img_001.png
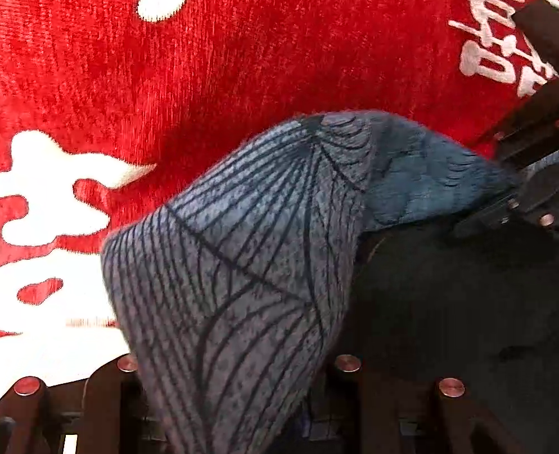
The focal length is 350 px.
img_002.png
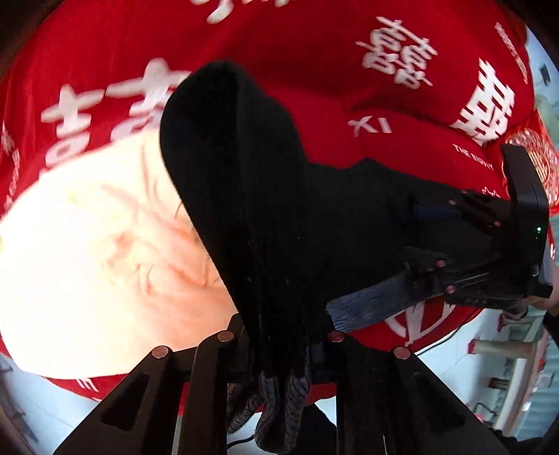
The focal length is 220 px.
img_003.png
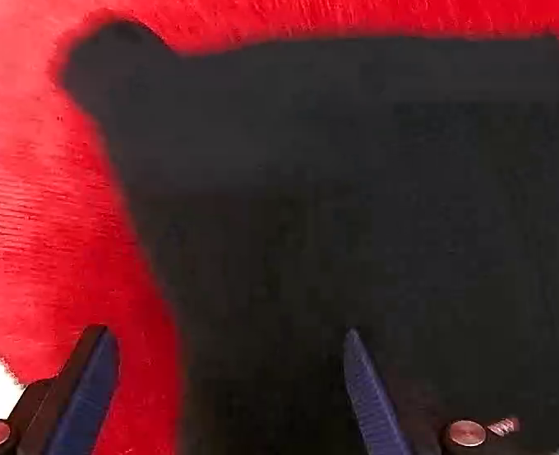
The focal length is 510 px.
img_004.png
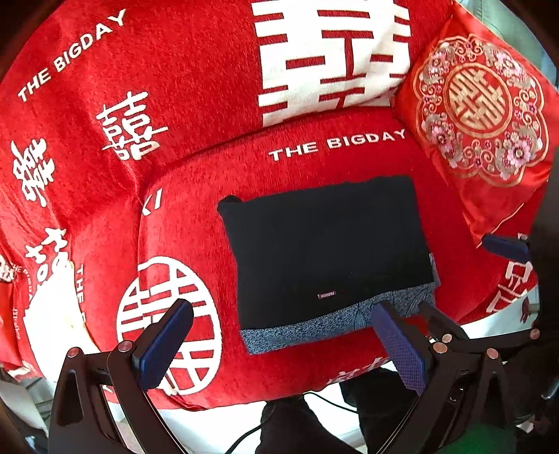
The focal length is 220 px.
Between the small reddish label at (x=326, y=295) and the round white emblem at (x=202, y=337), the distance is 21.7 cm.
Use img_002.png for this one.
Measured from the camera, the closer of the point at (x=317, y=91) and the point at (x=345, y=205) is the point at (x=345, y=205).
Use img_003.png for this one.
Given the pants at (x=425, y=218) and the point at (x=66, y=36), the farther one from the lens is the point at (x=66, y=36).
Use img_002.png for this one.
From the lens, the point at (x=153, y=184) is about 21.6 cm away.
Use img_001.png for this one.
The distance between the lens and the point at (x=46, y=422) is 5.9 cm.
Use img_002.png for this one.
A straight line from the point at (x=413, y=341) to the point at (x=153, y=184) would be 43.8 cm long.
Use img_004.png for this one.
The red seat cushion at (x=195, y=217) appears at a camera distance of 37.9 cm.
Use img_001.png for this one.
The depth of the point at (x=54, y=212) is 23.6 cm.
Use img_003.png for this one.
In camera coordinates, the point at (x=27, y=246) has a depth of 20.0 cm.
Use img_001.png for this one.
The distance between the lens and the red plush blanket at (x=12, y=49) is 16.1 cm.
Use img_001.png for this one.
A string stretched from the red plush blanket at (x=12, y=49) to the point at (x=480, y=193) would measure 31.9 cm.
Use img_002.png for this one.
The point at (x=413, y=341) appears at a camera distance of 27.3 cm.
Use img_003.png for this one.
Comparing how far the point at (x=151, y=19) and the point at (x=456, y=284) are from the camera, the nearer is the point at (x=456, y=284).
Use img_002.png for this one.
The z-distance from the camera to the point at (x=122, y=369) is 16.1 cm.
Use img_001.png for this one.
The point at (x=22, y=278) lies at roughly 21.1 cm from the camera.
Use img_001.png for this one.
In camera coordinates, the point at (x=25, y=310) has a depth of 19.6 cm.
